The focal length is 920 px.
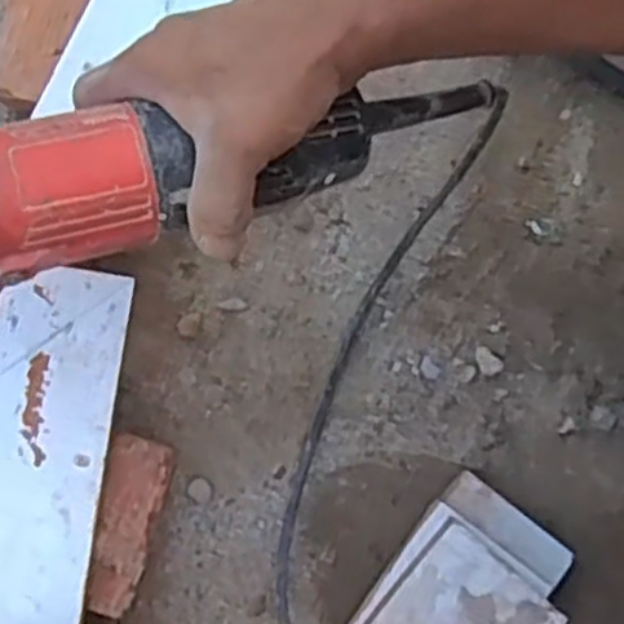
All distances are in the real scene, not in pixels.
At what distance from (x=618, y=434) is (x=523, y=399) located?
54 mm

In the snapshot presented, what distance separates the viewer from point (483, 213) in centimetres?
58.4

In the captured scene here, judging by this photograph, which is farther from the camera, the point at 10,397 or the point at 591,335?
the point at 591,335

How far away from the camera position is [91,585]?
0.490 metres

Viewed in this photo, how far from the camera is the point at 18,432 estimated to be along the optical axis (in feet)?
1.581

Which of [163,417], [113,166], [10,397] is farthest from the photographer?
[163,417]

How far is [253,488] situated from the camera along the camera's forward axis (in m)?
0.557

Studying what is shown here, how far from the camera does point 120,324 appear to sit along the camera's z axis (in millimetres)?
491

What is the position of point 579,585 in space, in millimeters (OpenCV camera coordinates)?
(147, 151, 571)

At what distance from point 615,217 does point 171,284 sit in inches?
10.99

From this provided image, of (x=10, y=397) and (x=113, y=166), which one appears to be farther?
(x=10, y=397)

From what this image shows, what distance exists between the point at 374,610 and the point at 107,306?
219 millimetres

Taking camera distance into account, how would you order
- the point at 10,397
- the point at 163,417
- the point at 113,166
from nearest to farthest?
the point at 113,166 < the point at 10,397 < the point at 163,417

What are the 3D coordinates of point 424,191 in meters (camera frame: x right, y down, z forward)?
(0.068, -0.076, 0.580)

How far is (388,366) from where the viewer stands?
573 mm

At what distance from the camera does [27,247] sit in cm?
35.3

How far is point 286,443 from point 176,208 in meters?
0.228

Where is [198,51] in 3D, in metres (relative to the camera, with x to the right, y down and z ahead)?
(-0.045, -0.103, 0.350)

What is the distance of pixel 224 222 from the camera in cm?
36.5

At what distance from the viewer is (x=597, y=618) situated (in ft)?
1.880

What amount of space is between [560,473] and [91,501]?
0.896ft

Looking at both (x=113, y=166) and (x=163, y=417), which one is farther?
(x=163, y=417)

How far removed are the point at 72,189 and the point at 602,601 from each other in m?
0.396
